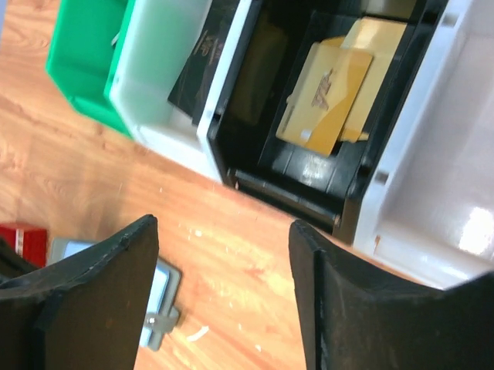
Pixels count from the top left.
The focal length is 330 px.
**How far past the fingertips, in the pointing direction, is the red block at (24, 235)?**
I'd say 6.3 in.

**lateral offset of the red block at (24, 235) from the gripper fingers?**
11.7 in to the left, more or less.

